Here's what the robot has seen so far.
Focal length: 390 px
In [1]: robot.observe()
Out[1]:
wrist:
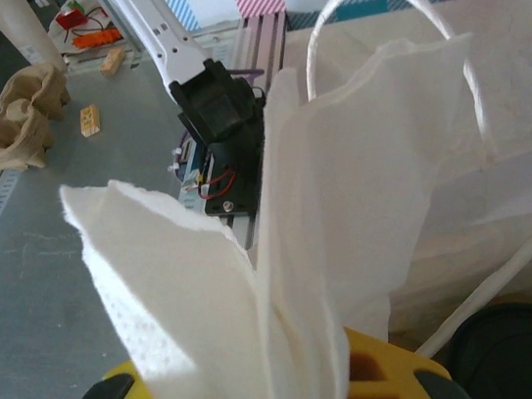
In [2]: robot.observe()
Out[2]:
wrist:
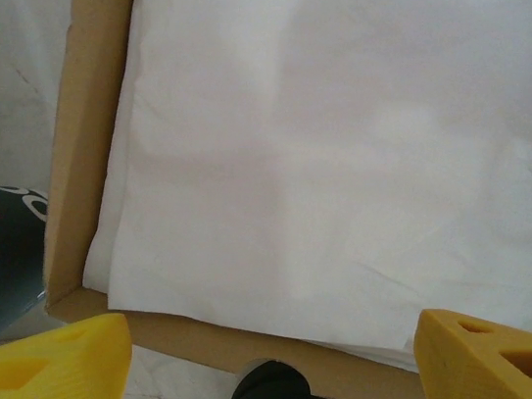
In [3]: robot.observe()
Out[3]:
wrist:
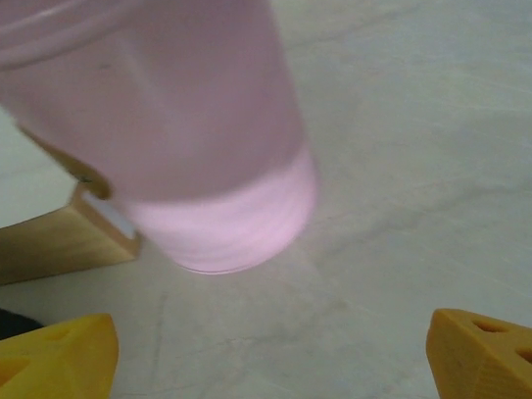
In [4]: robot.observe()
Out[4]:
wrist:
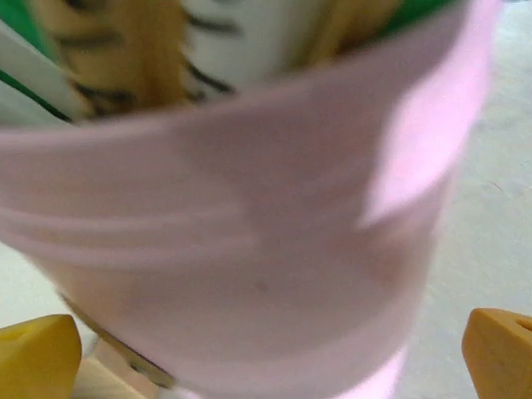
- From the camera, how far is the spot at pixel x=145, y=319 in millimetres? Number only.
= 66
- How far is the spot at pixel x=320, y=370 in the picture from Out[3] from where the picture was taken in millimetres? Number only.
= 163
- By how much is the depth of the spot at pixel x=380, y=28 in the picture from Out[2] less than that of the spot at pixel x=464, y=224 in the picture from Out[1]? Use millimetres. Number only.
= 48
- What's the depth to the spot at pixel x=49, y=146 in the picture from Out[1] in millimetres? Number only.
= 676
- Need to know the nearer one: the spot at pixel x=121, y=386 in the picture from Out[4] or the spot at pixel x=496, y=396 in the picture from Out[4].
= spot at pixel x=496, y=396 in the picture from Out[4]
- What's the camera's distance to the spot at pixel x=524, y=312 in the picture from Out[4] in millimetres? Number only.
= 170
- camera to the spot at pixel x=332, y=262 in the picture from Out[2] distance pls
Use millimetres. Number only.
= 170
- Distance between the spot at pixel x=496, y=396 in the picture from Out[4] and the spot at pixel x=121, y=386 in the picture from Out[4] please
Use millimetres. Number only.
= 125
